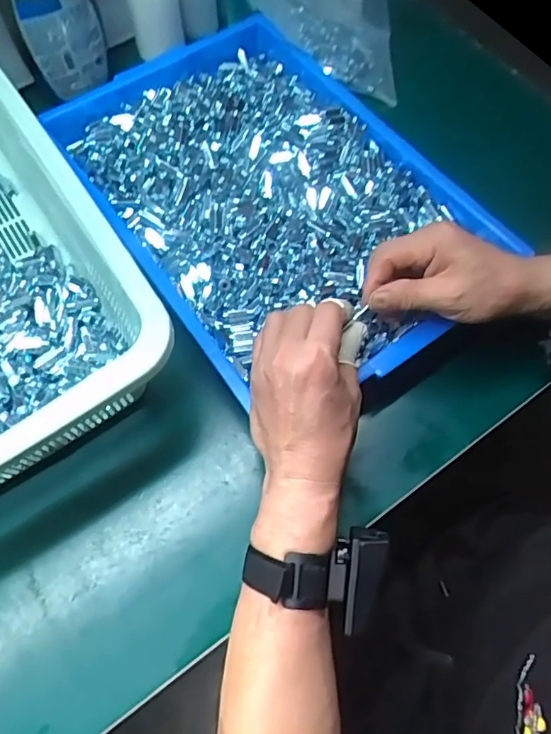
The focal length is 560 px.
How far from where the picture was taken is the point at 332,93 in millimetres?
612

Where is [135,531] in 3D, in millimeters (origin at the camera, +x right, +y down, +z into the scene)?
(-113, 133, 450)

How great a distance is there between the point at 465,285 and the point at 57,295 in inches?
13.59

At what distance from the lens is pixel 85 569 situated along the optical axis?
0.436 meters

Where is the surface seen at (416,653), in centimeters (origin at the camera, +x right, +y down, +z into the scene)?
(12.4, 25.1, 48.6)

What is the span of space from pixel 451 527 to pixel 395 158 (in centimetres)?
37.6

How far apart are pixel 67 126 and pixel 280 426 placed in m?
0.411

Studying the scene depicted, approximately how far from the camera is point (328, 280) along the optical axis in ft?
1.639

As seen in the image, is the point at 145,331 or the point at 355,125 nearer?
the point at 145,331

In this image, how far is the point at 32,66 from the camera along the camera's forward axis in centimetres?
59.6

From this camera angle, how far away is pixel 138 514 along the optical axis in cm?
45.3

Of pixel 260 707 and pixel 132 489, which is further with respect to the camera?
pixel 132 489

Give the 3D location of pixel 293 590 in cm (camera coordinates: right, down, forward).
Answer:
(1.1, 14.4, 35.9)

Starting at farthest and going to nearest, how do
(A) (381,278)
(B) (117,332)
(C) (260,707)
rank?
(B) (117,332) > (A) (381,278) > (C) (260,707)

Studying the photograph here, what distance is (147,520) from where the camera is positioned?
454mm

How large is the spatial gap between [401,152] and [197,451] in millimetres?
354

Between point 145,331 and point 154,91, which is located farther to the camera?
point 154,91

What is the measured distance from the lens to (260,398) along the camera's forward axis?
1.308 ft

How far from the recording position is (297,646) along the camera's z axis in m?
0.357

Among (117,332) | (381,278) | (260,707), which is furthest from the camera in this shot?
(117,332)

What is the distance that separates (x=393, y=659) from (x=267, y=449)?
0.239m

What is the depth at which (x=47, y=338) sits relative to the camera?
1.531ft

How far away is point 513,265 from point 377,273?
0.105 meters
